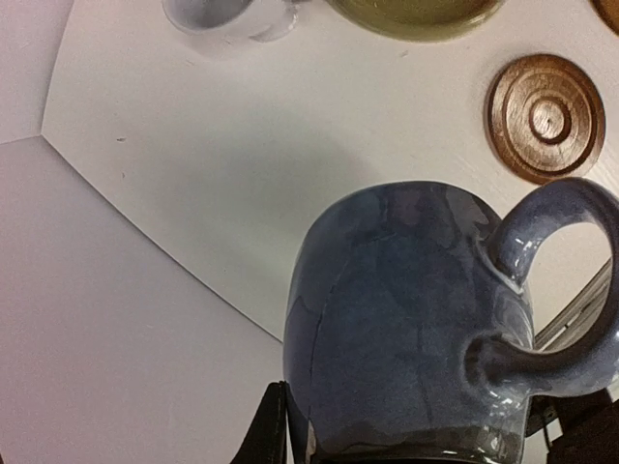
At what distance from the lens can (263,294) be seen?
13.96 inches

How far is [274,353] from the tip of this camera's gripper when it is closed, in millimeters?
281

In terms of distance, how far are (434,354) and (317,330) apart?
0.108 feet

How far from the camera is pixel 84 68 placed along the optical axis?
1.103ft

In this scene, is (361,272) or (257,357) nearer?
(361,272)

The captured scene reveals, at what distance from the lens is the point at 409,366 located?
2.68 inches

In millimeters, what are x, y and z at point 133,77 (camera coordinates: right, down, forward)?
(-189, -169, 317)

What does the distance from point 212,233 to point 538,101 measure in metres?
0.339

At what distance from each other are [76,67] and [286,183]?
342 millimetres

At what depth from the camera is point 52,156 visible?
0.404 m

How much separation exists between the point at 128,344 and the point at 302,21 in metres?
0.336

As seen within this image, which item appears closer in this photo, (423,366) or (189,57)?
(423,366)

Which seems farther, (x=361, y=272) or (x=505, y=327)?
(x=361, y=272)

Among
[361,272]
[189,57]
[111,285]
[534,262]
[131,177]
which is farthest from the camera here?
[131,177]

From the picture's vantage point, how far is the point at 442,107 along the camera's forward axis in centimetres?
23.6

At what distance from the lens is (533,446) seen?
0.962ft

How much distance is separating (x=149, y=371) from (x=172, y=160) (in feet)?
0.715

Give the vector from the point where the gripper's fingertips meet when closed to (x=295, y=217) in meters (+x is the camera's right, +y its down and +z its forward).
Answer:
(-0.004, -0.061, 0.218)

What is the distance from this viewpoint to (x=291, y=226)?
0.316 m

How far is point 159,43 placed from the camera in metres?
0.293

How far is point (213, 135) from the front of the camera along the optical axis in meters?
0.310

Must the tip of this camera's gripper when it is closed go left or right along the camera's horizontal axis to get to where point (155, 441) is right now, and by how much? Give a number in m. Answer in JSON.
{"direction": "left", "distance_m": 0.122}

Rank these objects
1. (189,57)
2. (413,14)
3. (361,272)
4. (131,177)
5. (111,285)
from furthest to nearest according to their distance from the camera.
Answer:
1. (131,177)
2. (111,285)
3. (189,57)
4. (413,14)
5. (361,272)

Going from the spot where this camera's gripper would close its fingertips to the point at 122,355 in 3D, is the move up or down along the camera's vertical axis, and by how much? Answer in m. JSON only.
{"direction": "down", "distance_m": 0.068}

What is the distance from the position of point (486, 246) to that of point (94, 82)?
449 mm

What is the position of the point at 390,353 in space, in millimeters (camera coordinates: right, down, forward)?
(21, 30, 72)

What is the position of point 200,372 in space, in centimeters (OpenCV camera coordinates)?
(-9.8, 14.4, 29.4)
